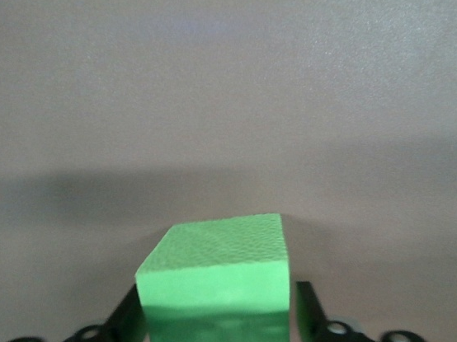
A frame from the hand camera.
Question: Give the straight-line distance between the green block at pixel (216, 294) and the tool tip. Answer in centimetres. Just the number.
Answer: 4.7

